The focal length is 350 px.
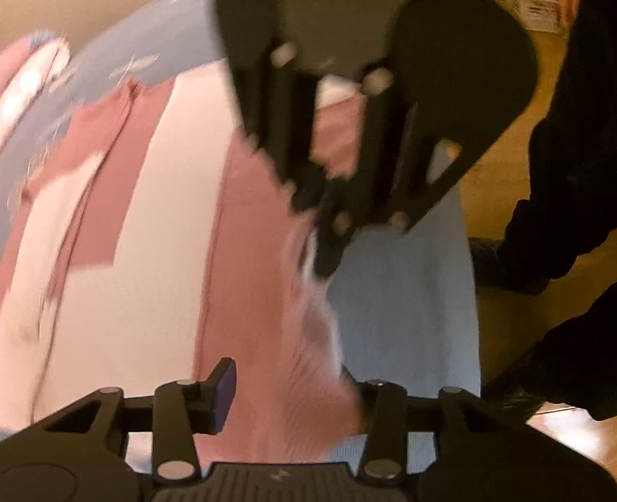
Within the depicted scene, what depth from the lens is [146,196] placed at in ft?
1.028

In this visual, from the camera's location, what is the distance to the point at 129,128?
389 mm

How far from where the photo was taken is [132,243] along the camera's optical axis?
0.288 m

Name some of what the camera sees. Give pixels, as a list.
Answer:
- dark sleeve [589,177]

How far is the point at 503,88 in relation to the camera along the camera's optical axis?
0.246ft

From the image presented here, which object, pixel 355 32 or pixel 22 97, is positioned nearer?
pixel 355 32

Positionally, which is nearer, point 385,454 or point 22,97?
point 385,454

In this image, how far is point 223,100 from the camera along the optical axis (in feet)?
1.176

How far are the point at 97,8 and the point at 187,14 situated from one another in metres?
1.141

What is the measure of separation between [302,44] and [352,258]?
14.8 centimetres

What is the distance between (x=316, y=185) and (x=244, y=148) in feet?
0.622

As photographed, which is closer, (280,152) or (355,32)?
(355,32)

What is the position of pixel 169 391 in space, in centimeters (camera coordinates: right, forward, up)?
(-4.0, 9.0, -4.0)

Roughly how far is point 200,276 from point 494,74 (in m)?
0.229

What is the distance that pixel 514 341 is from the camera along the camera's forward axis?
57.4cm

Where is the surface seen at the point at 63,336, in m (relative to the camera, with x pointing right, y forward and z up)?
(-0.223, 0.258, -0.074)

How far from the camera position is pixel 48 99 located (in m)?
0.661

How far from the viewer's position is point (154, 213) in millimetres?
298
